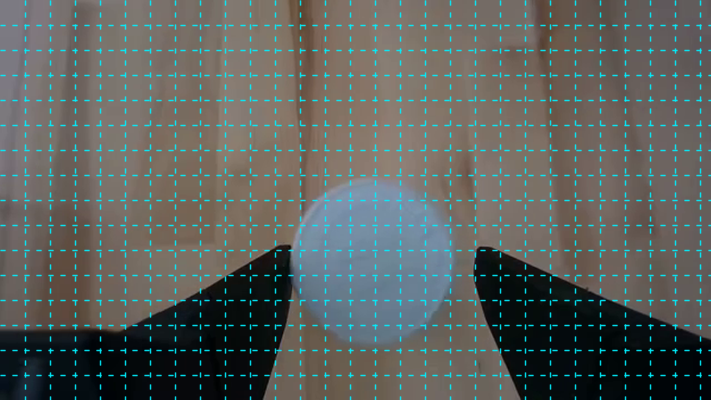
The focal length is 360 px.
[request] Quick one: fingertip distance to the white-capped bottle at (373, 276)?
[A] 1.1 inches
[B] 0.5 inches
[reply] B
